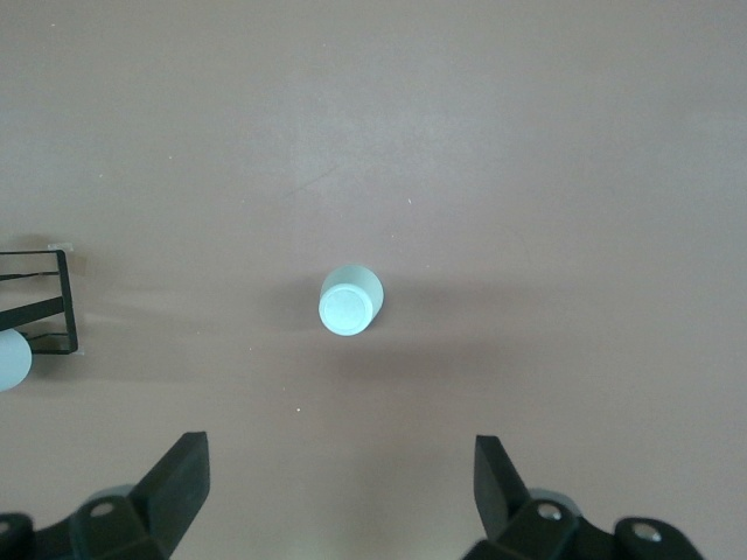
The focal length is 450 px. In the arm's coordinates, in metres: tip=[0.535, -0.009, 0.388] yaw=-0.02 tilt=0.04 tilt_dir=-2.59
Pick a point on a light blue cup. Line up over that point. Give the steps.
Light blue cup: at (351, 302)
Spot straight below the gripper: (375, 292)
Offset right in the image ≈ -0.023 m
Offset up in the image ≈ -0.005 m
Image right, in the arm's axes = (cos(yaw), sin(yaw)) = (cos(-0.02), sin(-0.02)) = (1.000, -0.020)
Image up, in the arm's axes = (-sin(yaw), cos(yaw)) = (0.020, 1.000)
Move = offset right · image right + offset up · image up = -0.023 · (1.000, -0.020) + (-0.005) · (0.020, 1.000) = (-0.023, -0.005) m
New position = tip + move = (0.535, -0.009) + (-0.023, -0.005) = (0.512, -0.014) m
Distance to move = √((-0.023)² + (-0.005)²) = 0.024 m
Lined up to begin with (within 0.02 m)? 0.024 ≥ 0.02, so no
